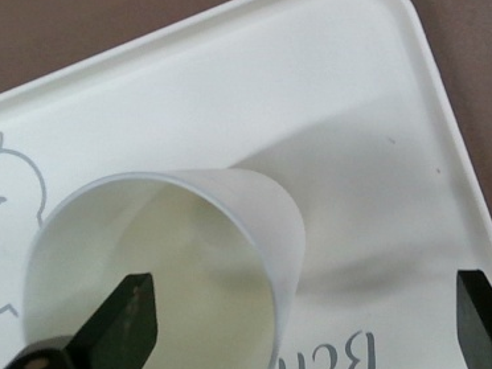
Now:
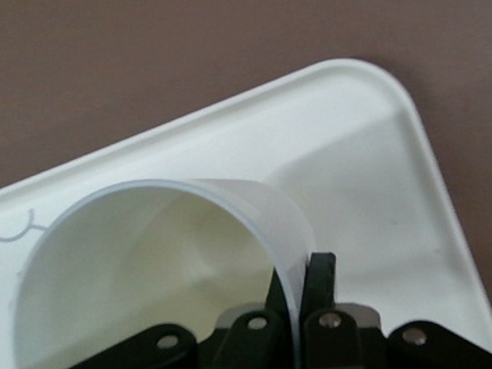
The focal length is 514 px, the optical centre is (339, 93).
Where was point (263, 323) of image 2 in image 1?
on the gripper
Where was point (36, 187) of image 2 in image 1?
[5, 107]
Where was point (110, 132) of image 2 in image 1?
[86, 49]
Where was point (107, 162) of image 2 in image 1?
[84, 79]
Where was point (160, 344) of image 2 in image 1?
on the gripper
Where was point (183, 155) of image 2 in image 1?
[166, 72]
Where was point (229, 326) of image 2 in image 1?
on the gripper
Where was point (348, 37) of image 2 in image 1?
out of view
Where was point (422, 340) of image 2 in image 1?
on the gripper
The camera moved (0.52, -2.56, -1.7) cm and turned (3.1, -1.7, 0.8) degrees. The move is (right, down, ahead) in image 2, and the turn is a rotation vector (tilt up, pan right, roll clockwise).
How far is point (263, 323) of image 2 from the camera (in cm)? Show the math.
Same point in image 1: it moves with the camera, so can't triangulate
Depth: about 11.6 cm
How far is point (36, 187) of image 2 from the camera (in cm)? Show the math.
Same point in image 1: (5, 107)
Lens distortion: small
With the camera's turn undone = (5, 107) rotated by (-3.1, 1.7, -0.8) degrees = (26, 139)
Parallax in y = 139 - 187 = -48 px
Pixels from centre = 139 - 93 = 46 px
Depth = (focal length * move down - pixels from centre * move ahead) / parallax = (514 * (-2.56) - 46 * (-1.7)) / (-48) = (-1315.84 - (-78.2)) / (-48) = -1237.64 / (-48) = 25.8 cm
